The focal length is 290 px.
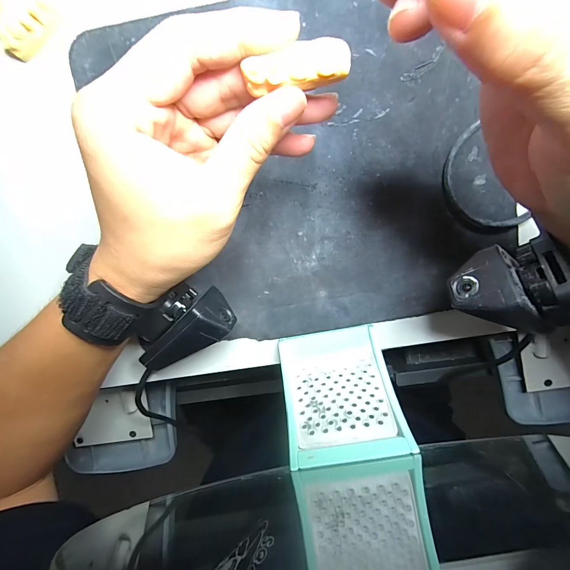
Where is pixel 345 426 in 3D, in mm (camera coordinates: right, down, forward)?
(39, 93, 193)

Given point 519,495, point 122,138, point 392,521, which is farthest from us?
point 519,495

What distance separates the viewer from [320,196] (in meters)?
0.22

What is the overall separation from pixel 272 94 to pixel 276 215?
107 mm

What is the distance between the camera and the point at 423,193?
215 mm

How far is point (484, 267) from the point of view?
0.14 metres

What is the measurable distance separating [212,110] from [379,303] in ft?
0.56

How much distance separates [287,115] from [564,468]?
0.37 metres

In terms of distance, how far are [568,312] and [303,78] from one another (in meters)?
0.16

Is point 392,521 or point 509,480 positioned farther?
point 509,480

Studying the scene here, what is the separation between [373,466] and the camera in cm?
17.9

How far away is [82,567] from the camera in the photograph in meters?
0.26

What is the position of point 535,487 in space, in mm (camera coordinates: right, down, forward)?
(225, 182, 265)

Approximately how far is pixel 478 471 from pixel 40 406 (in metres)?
0.38

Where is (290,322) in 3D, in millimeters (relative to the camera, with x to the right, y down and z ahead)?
(4, 30, 231)

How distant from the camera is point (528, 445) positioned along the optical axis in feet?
0.93

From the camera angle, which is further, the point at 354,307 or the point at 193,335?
the point at 354,307

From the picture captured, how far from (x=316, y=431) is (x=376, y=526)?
0.06 metres

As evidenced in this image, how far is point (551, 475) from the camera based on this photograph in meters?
0.26

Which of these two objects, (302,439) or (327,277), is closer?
(302,439)

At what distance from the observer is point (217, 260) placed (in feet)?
0.74

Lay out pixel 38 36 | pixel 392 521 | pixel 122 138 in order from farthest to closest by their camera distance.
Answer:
pixel 38 36
pixel 392 521
pixel 122 138

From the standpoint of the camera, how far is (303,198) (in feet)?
0.72
